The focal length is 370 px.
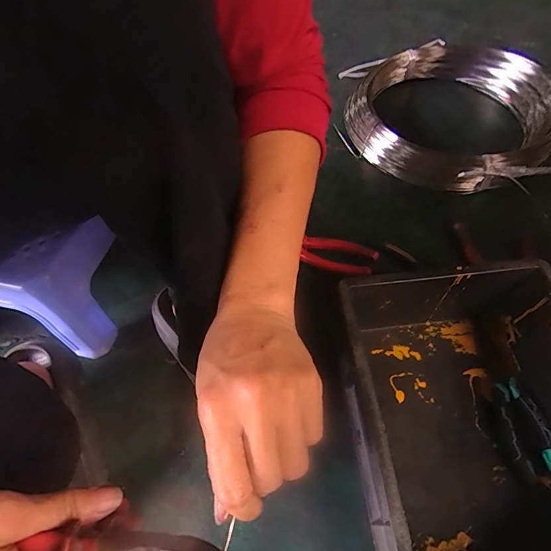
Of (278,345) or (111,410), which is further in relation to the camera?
(111,410)

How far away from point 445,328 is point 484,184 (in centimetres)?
29.5

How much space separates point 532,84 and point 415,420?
0.70 metres

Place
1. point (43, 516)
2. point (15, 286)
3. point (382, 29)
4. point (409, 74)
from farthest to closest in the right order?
point (382, 29), point (409, 74), point (15, 286), point (43, 516)

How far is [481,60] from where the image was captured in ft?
2.65

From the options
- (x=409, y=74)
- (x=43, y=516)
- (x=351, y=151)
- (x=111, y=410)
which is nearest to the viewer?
(x=43, y=516)

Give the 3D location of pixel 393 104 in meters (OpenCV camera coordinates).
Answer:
(0.252, -0.364, 0.812)

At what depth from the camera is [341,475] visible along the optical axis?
42.0 cm

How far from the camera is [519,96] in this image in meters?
0.75

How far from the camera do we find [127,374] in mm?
499

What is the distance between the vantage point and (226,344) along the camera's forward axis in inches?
8.04

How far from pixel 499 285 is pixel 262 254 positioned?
34.3cm

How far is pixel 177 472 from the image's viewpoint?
0.42 m

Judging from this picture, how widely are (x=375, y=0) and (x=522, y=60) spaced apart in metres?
0.52

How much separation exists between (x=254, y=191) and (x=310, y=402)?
141 millimetres

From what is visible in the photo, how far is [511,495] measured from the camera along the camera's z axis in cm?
39.5

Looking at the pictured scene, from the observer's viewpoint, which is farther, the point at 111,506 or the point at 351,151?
the point at 351,151

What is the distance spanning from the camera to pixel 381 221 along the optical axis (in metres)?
0.64

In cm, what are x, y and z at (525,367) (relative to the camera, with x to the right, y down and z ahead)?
(32.5, 12.1, 47.2)

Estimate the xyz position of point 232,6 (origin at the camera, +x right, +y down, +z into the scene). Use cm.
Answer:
(-2.4, -14.7, 21.4)

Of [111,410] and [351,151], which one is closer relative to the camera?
[111,410]

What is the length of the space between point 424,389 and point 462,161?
385 mm

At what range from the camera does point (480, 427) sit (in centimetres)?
43.7
